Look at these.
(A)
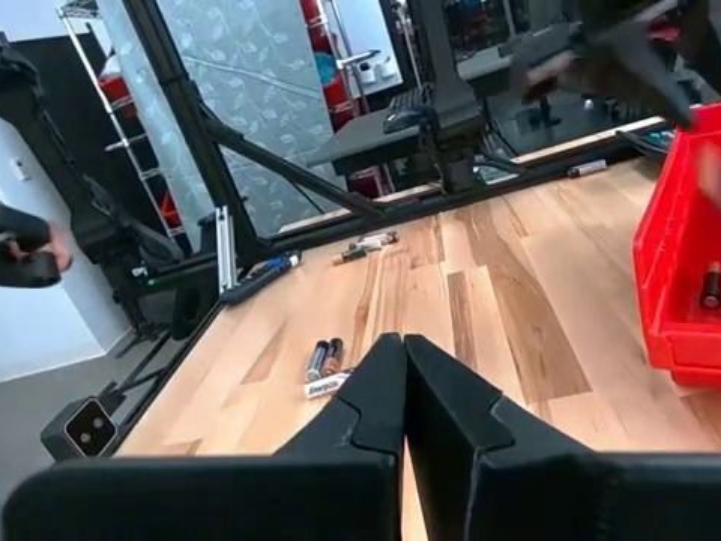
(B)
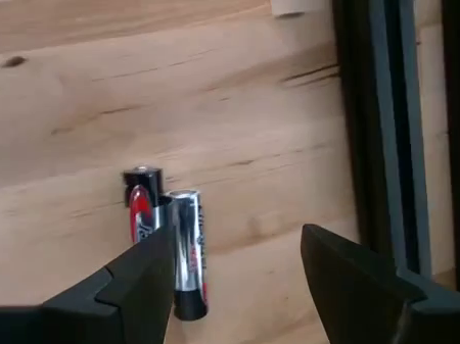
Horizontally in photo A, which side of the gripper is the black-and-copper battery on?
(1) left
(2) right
2

